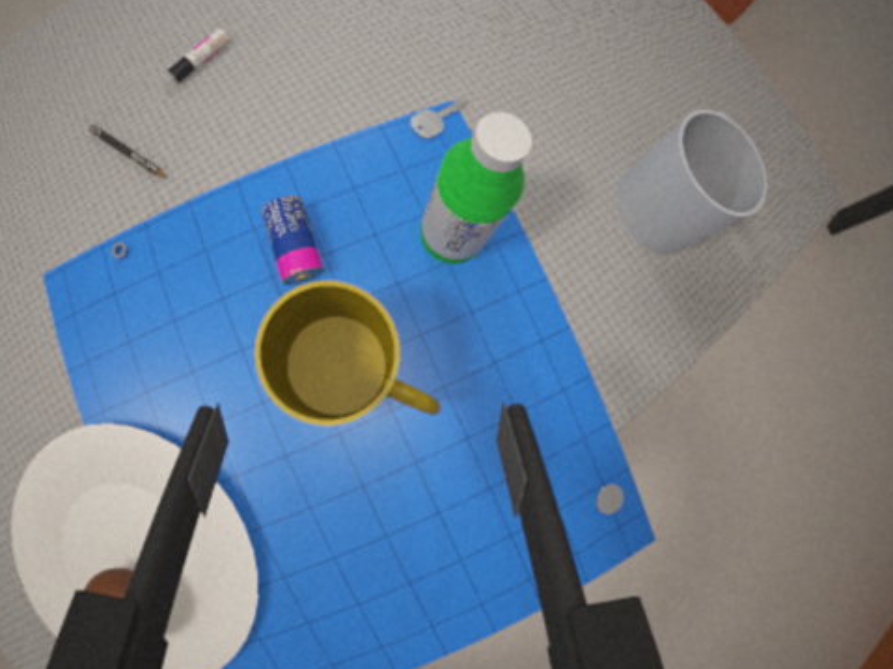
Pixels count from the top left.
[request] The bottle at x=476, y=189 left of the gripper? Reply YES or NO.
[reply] NO
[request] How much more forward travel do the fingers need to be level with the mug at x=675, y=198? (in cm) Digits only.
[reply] 20.7
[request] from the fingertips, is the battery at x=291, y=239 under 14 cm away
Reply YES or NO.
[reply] NO
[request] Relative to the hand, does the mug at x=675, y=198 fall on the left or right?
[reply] right
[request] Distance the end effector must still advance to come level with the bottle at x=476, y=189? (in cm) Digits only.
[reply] 14.8
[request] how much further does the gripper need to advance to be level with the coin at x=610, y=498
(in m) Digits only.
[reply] 0.120
